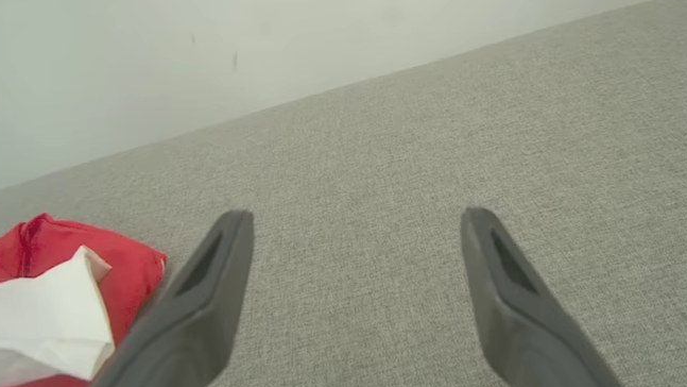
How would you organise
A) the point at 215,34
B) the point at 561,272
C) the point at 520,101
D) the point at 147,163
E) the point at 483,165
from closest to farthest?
the point at 561,272 → the point at 483,165 → the point at 520,101 → the point at 147,163 → the point at 215,34

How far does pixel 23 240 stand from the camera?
290mm

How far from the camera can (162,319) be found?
0.08 m

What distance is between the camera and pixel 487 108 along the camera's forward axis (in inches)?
12.26

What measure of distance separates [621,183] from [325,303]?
5.65 inches

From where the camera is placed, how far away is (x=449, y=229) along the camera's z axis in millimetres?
236

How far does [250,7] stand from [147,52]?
0.388ft

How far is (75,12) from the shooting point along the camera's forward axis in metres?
0.52

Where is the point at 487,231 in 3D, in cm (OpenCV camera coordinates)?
(2.8, 0.7, 10.0)

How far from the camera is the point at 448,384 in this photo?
183mm

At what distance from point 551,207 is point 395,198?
0.07 metres

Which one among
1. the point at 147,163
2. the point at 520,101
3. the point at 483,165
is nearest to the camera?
the point at 483,165

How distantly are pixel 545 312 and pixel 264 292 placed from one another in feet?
0.56

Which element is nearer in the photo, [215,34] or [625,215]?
[625,215]

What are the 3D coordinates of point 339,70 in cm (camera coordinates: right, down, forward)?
(-0.4, -13.3, 56.0)

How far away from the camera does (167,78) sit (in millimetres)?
560

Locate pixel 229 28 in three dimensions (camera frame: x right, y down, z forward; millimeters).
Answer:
(-115, -168, 531)

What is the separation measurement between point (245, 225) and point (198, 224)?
0.20 m

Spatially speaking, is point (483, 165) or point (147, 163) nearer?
point (483, 165)

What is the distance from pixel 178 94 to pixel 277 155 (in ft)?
0.93

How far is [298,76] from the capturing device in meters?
0.56

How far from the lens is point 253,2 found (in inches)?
20.37

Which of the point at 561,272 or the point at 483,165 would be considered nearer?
the point at 561,272
